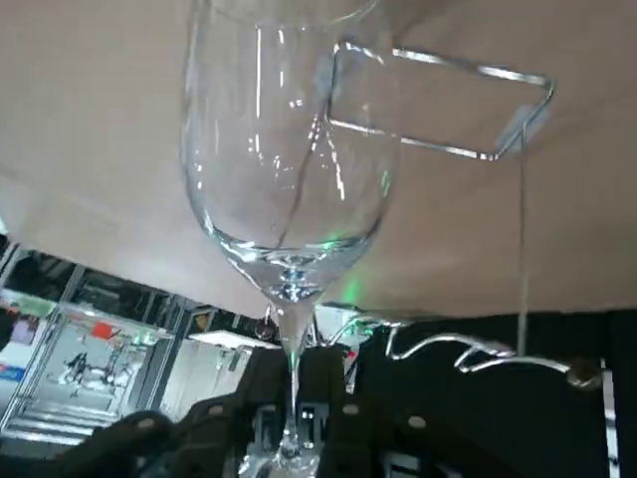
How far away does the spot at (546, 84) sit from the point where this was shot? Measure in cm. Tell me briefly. Depth: 34.5 cm.
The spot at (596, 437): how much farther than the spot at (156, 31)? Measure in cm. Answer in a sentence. That's about 68.0 cm.
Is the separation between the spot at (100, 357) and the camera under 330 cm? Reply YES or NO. NO
